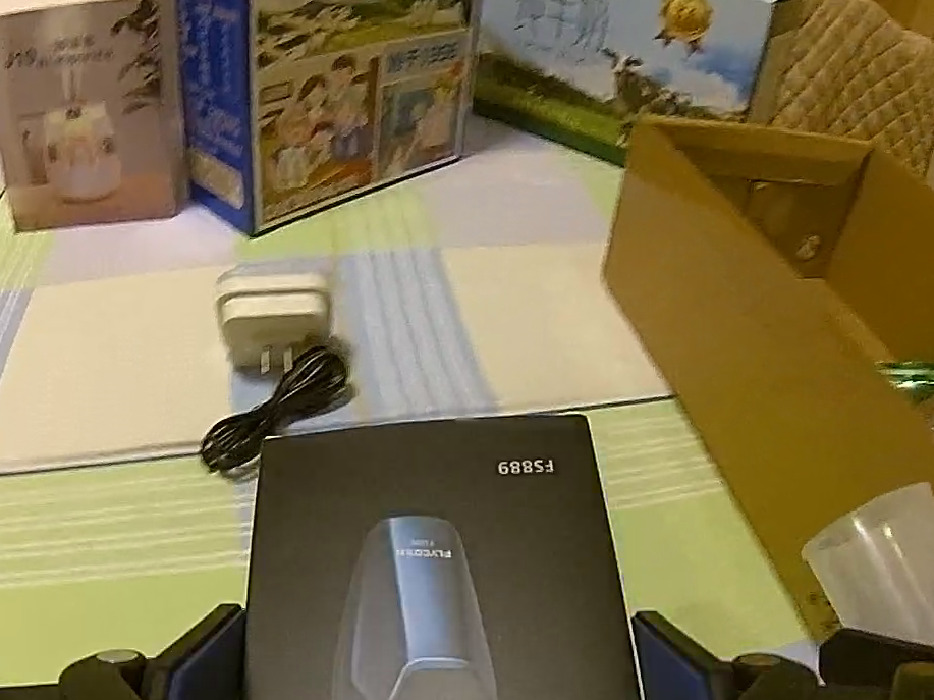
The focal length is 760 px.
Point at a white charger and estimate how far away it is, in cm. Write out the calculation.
Location: (271, 314)
Edge pixels: (217, 318), (330, 325)
Size in the image = sqrt((330 - 217)^2 + (325 - 318)^2) = 113 px
Real size: about 6.1 cm
Depth = focal length * real size / size in the image = 760 * 6.1 / 113 = 41.0 cm
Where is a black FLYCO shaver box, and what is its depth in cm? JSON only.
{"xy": [441, 667], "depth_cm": 13.7}
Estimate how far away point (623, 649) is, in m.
0.140
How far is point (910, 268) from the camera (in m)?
0.469
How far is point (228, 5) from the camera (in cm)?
41.3
